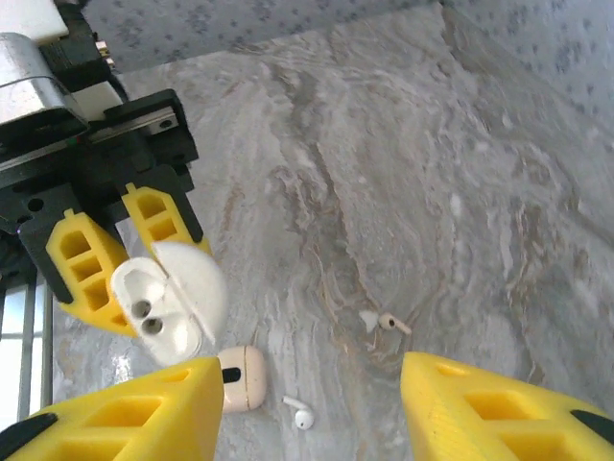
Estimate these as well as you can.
### Find: distance between gripper tips and the earbud at (303, 418).
1) 6.4 inches 2) 9.6 inches
2)

